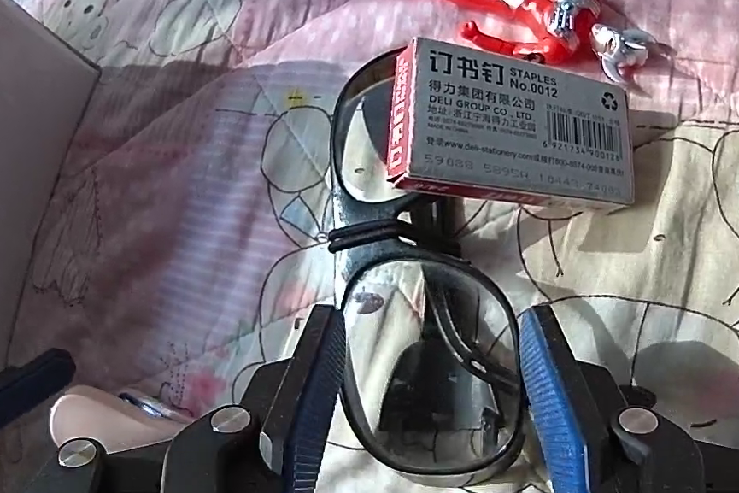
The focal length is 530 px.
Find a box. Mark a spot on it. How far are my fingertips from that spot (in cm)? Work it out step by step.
Where the fingertips would meet: pixel (429, 328), depth: about 12.9 cm
Box: pixel (481, 124), depth: about 13.2 cm
Ahead = object depth - fingertip depth = 13.2 - 12.9 = 0.3 cm
Right of the fingertips: about 1.3 cm
Down from the fingertips: about -5.1 cm
Straight-line distance = sqrt(ahead^2 + right^2 + down^2) = sqrt(0.3^2 + 1.3^2 + (-5.1)^2) = 5.3 cm
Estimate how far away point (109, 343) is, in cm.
18.9
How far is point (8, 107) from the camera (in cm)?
19.9
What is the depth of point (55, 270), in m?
0.213
